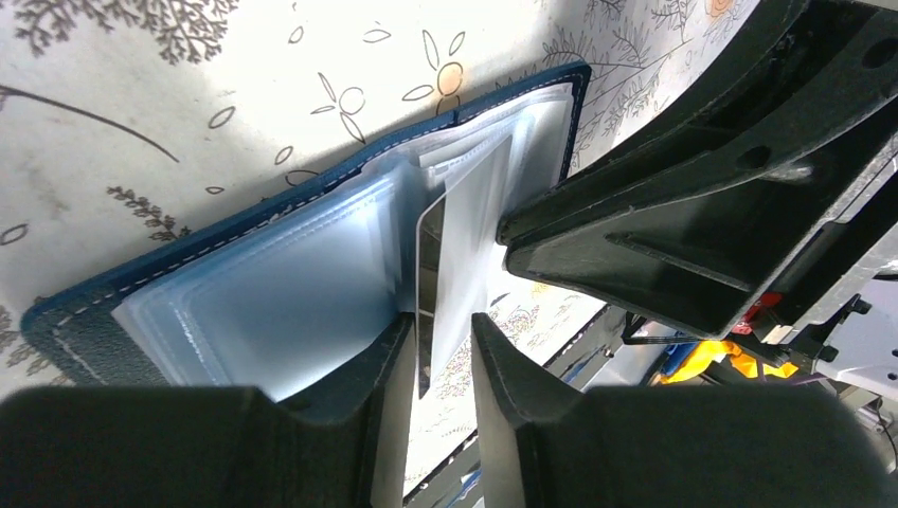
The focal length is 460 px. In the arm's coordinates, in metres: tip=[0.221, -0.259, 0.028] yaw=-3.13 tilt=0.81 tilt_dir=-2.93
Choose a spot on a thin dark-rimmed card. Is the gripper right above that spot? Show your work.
Thin dark-rimmed card: pixel (427, 287)
Spot straight below the gripper: (440, 312)
Gap right in the image ≈ -0.005 m
Gap up in the image ≈ 0.015 m
Image right, in the arm's axes = (cos(yaw), sin(yaw)) = (cos(-3.13), sin(-3.13)) = (-1.000, -0.012)
Image up, in the arm's axes = (-sin(yaw), cos(yaw)) = (0.012, -1.000)
Move = gap right * image right + gap up * image up = -0.005 * (-1.000, -0.012) + 0.015 * (0.012, -1.000) = (0.005, -0.015) m
Goal = tip + move = (0.221, -0.259) + (0.005, -0.015) = (0.226, -0.274) m
Length of the move = sqrt(0.005^2 + (-0.015)^2) = 0.016 m
Lined up (within 0.02 m)? 0.016 < 0.02, so yes
